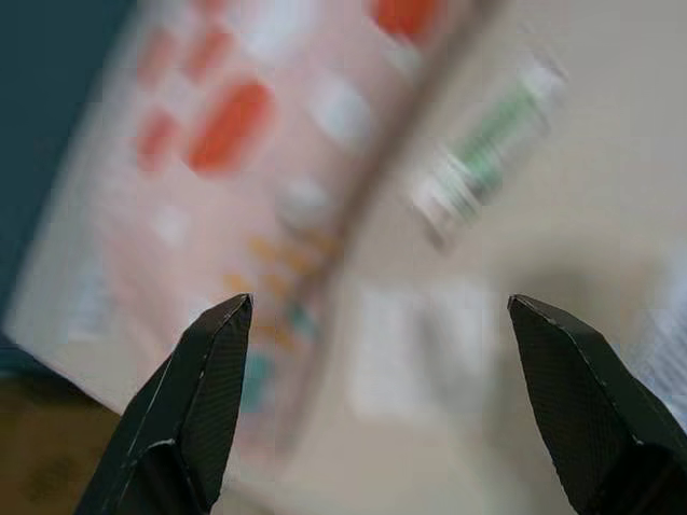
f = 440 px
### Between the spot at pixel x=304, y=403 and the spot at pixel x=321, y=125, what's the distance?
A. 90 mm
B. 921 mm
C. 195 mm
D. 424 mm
C

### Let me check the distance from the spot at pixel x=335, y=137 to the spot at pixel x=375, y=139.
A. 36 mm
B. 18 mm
A

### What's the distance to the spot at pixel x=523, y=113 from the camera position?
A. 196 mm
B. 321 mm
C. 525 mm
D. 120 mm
B

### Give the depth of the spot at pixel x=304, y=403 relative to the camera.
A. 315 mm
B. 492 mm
A

